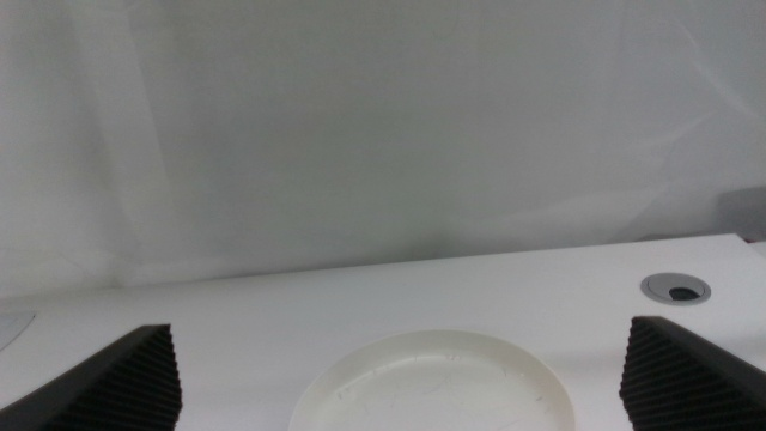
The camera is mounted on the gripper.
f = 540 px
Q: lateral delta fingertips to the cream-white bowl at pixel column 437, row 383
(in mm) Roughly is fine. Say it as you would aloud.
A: right: thirty-five millimetres
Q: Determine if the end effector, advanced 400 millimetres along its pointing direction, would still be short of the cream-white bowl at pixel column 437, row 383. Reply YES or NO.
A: NO
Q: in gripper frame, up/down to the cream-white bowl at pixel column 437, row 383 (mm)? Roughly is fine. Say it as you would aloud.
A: down: one hundred eighty-one millimetres
